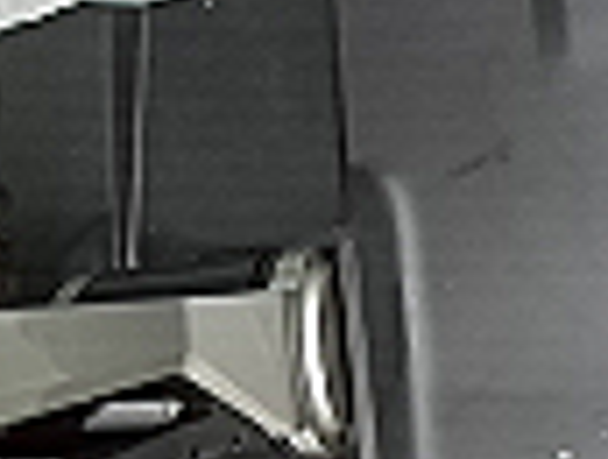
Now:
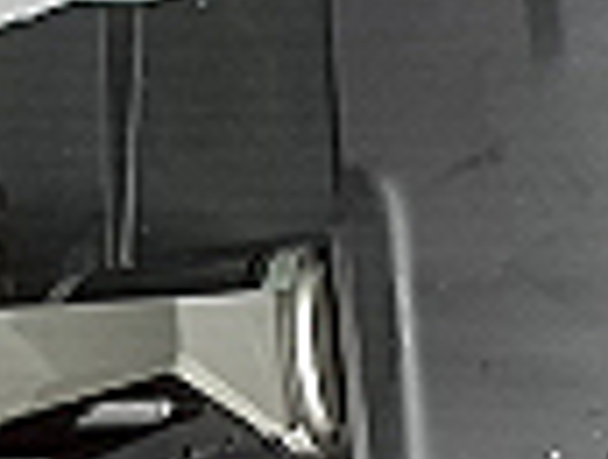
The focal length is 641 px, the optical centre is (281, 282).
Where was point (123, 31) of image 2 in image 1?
[130, 32]
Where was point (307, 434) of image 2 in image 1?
[314, 434]
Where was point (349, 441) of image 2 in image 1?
[357, 441]
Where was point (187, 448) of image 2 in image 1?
[194, 449]
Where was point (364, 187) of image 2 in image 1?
[370, 187]
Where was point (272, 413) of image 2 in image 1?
[279, 413]
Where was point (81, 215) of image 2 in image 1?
[84, 216]
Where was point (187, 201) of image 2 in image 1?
[190, 201]
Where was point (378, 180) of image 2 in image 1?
[384, 180]
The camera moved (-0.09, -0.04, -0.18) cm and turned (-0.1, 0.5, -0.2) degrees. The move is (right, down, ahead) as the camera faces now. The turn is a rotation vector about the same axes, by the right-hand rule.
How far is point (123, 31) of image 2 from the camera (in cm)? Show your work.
In image 1: (130, 32)
Lens distortion: small
With the camera's turn undone = (130, 32) rotated by (0.1, -0.5, 0.2) degrees = (125, 30)
Shift in x = 125 - 123 = 2 px, too small to triangulate
Depth ~ 52.6 cm
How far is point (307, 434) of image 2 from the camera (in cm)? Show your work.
In image 1: (314, 434)
Lens distortion: small
With the camera's turn undone = (314, 434) rotated by (0.1, -0.5, 0.2) degrees = (308, 433)
Shift in x = 308 - 307 = 1 px, too small to triangulate
Depth ~ 34.7 cm
